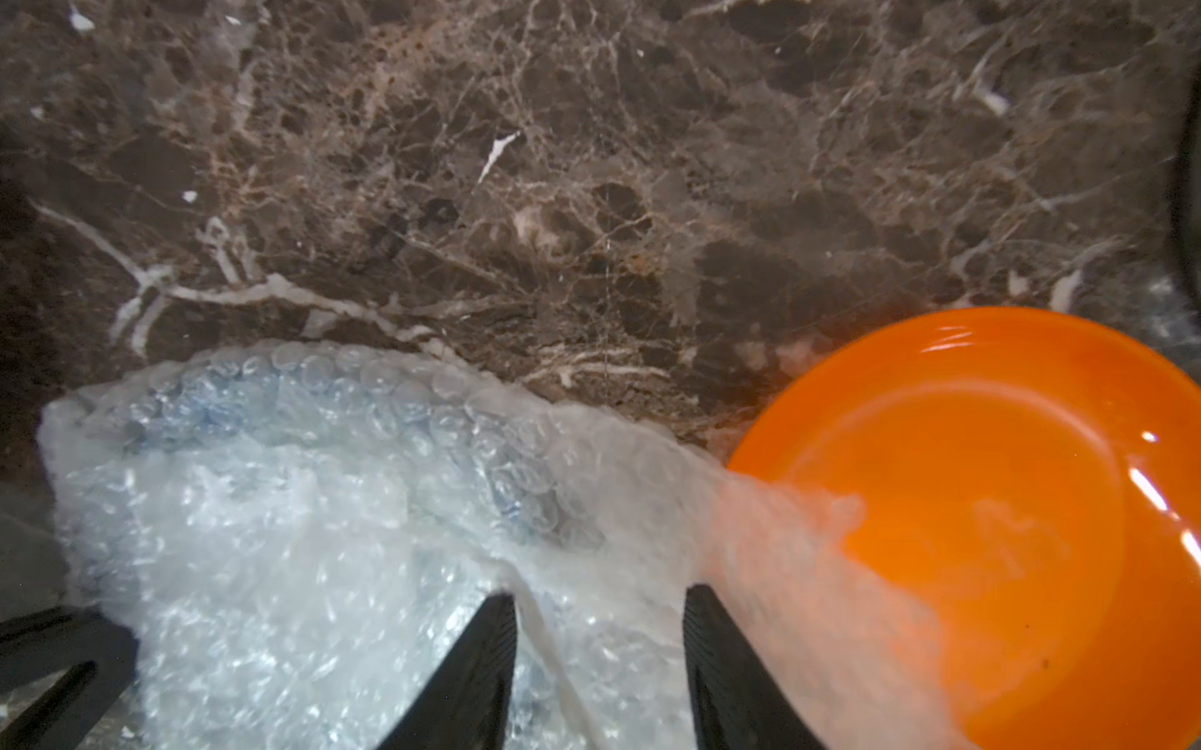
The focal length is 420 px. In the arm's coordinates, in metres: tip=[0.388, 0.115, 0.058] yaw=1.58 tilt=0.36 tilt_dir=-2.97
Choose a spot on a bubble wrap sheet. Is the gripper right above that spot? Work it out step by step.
Bubble wrap sheet: at (306, 498)
Where the gripper would land: (608, 518)
Offset right in the image ≈ -0.097 m
Offset up in the image ≈ 0.007 m
Image right, in the arm's axes = (cos(yaw), sin(yaw)) = (cos(1.58), sin(1.58)) = (-0.009, 1.000)
Image up, in the arm's axes = (-sin(yaw), cos(yaw)) = (-1.000, -0.009)
Move = offset right × image right + offset up × image up = -0.097 × (-0.009, 1.000) + 0.007 × (-1.000, -0.009) = (-0.006, -0.097) m
New position = tip + move = (0.388, 0.115) + (-0.006, -0.097) = (0.382, 0.018) m
Distance to move = √((-0.006)² + (-0.097)²) = 0.097 m
Lined up (within 0.02 m)? 0.097 ≥ 0.02, so no
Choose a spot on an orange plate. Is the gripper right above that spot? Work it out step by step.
Orange plate: at (1007, 428)
Where the gripper would land: (608, 518)
Offset right in the image ≈ 0.117 m
Offset up in the image ≈ 0.033 m
Image right, in the arm's axes = (cos(yaw), sin(yaw)) = (cos(1.58), sin(1.58)) = (-0.009, 1.000)
Image up, in the arm's axes = (-sin(yaw), cos(yaw)) = (-1.000, -0.009)
Move = offset right × image right + offset up × image up = 0.117 × (-0.009, 1.000) + 0.033 × (-1.000, -0.009) = (-0.034, 0.117) m
New position = tip + move = (0.388, 0.115) + (-0.034, 0.117) = (0.354, 0.232) m
Distance to move = √((-0.034)² + 0.117²) = 0.122 m
Lined up (within 0.02 m)? 0.122 ≥ 0.02, so no
